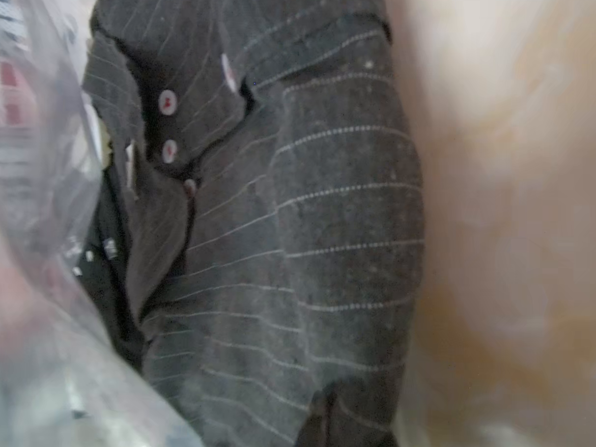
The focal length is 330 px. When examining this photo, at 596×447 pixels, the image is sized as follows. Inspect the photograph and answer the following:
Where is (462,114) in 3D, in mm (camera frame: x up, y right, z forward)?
(26, 43, 81)

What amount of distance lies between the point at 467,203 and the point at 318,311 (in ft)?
0.158

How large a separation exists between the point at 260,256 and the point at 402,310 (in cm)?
6.1

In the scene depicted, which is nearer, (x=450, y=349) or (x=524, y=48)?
(x=524, y=48)

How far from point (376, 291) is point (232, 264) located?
75mm

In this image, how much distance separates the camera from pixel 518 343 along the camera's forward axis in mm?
78

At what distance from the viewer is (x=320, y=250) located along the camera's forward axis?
0.284 ft

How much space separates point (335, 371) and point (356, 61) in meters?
0.074

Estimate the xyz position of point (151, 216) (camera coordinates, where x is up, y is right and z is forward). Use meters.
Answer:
(0.003, -0.080, 0.197)

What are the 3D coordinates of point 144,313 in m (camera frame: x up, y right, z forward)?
(-0.050, -0.089, 0.208)

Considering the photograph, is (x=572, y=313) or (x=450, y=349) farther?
(x=450, y=349)

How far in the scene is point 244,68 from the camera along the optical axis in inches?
3.81

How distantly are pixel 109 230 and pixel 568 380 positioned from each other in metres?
0.312

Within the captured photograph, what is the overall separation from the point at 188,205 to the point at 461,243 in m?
0.127

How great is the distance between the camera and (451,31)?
0.079 meters

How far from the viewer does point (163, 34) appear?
0.539 feet

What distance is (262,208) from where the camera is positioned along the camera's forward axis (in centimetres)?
12.0

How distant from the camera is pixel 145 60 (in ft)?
0.597

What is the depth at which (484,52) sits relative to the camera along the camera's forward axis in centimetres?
7.5

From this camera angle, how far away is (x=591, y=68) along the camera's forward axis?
0.061 m

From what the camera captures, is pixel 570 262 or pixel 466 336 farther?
pixel 466 336
